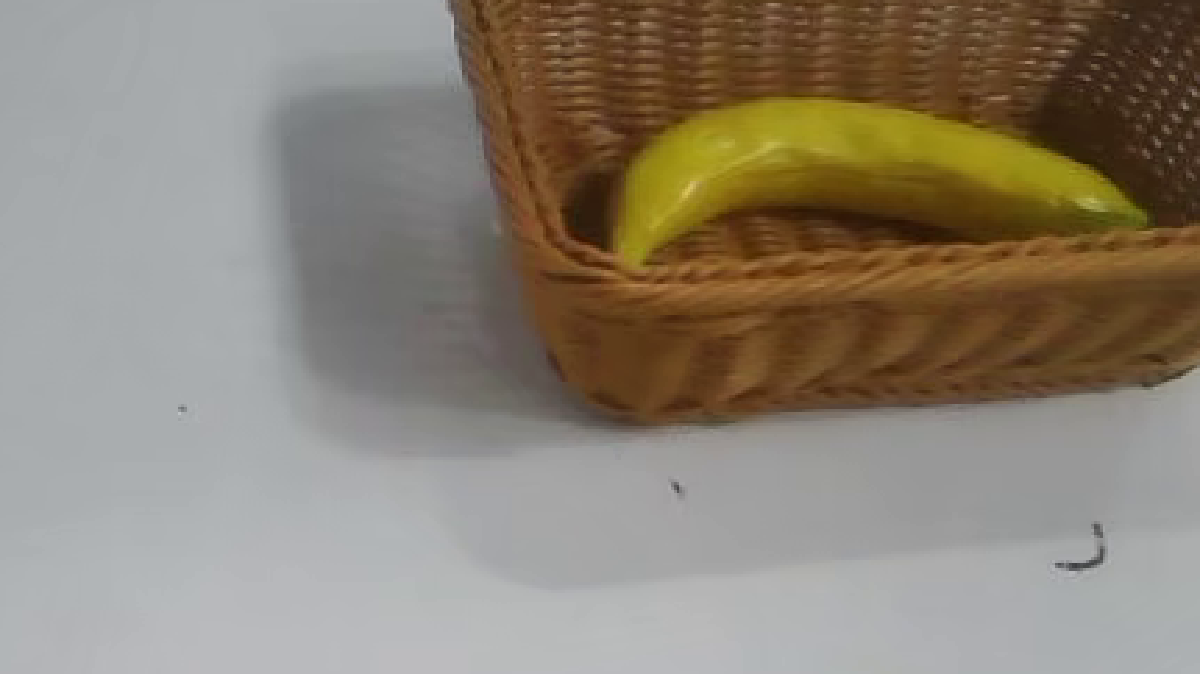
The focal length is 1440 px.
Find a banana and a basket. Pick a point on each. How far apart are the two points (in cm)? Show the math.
Banana: at (975, 182), depth ≈ 45.5 cm
Basket: at (1092, 23), depth ≈ 49.9 cm
Gap in the image plane ≈ 8.6 cm
Depth gap = 49.9 - 45.5 = 4.4 cm
Distance = √(gap in the image plane² + depth gap²) = √(8.6² + 4.4²) = 9.7 cm
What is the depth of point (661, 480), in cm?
42.4
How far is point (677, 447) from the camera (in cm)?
43.2
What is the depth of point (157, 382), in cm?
44.2
